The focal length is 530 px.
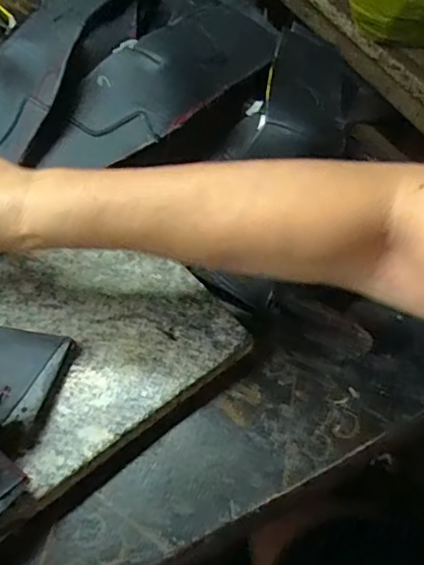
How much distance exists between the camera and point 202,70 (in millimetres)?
457

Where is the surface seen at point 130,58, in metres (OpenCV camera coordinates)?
(-0.067, -0.188, 0.446)

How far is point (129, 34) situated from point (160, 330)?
271mm

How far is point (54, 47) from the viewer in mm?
434

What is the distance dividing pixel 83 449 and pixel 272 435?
12.4cm

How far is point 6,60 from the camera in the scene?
44.7 centimetres

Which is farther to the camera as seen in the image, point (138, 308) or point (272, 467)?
point (138, 308)

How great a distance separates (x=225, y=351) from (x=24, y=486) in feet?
0.492

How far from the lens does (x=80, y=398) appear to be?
360 mm

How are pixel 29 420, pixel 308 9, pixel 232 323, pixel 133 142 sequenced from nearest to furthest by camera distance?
pixel 29 420, pixel 232 323, pixel 133 142, pixel 308 9

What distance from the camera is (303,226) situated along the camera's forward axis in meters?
0.296

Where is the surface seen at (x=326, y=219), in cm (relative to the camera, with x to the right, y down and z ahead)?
(6.4, -3.5, 29.1)

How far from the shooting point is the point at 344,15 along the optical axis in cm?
119.2

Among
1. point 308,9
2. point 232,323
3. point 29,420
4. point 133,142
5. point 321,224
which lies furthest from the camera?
point 308,9

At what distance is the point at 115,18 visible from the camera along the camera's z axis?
47.9 cm

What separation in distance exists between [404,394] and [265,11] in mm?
1173

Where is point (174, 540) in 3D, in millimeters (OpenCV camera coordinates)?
(-22, 156, 329)

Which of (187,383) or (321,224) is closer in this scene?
(321,224)

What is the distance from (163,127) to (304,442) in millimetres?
272

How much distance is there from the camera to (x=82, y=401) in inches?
14.12

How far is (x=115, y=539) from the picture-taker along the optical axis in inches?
13.01

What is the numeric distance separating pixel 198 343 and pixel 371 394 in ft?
0.418
